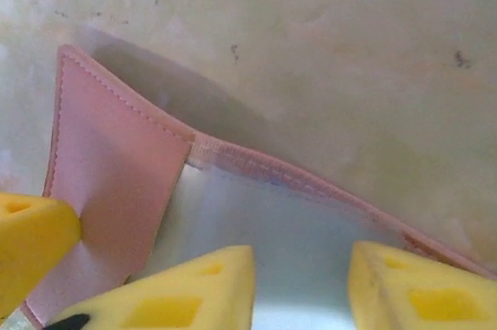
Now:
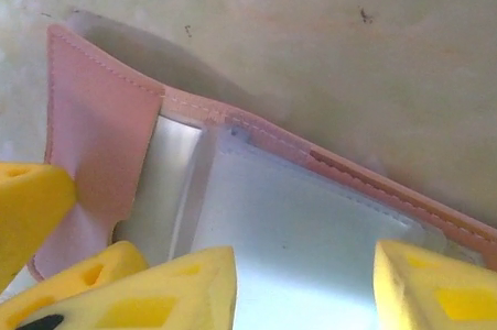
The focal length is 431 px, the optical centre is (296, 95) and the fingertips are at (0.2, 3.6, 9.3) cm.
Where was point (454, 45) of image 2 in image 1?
out of view
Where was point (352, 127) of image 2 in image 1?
[431, 184]
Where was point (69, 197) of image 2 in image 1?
[73, 235]
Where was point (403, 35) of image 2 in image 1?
out of view
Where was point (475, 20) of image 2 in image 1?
out of view
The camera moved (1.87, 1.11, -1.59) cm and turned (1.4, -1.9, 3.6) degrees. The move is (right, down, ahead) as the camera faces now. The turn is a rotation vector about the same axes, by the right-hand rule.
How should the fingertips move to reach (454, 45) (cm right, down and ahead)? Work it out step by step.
Same point in image 1: out of view, so can't triangulate
Depth ≈ 9.1 cm
Right of the camera = (x - centre x) × depth / focal length = (454 - 296) × 9.1 / 431 = 3.3 cm
Down from the camera = (y - centre y) × depth / focal length = (45 - 95) × 9.1 / 431 = -1.1 cm
Offset = (right, down, depth) - fingertips = (3.3, -1.1, 9.1) - (0.2, 3.6, 9.3) = (3.1, -4.7, -0.2) cm
Between the fingers? no
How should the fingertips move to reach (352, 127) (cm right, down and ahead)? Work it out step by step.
Same point in image 1: (431, 184)
Lens distortion: small
Corrected for the turn = (431, 184) rotated by (-1.4, 1.9, -3.6) degrees = (453, 187)
Disparity in x = 453 - 352 = 101 px
Pixels from centre = 453 - 296 = 157 px
Depth = (focal length × move right - pixels from centre × move ahead) / disparity = (431 × 1.87 - 157 × (-1.59)) / 101 = (805.97 - (-249.63)) / 101 = 1055.6 / 101 = 10.5 cm
Right of the camera = (x - centre x) × depth / focal length = (352 - 296) × 10.5 / 431 = 1.4 cm
Down from the camera = (y - centre y) × depth / focal length = (127 - 95) × 10.5 / 431 = 0.8 cm
Offset = (right, down, depth) - fingertips = (1.4, 0.8, 10.5) - (0.2, 3.6, 9.3) = (1.2, -2.8, 1.2) cm
Between the fingers? no
